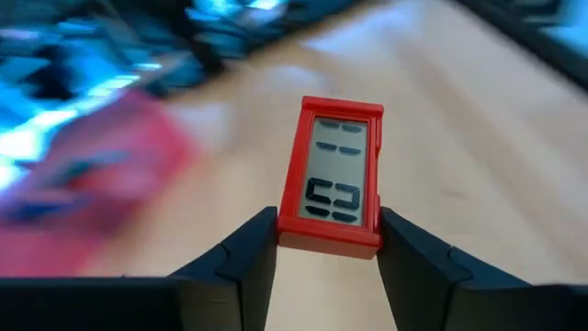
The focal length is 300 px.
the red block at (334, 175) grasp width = 0.033 m.
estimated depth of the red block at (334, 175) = 0.111 m.
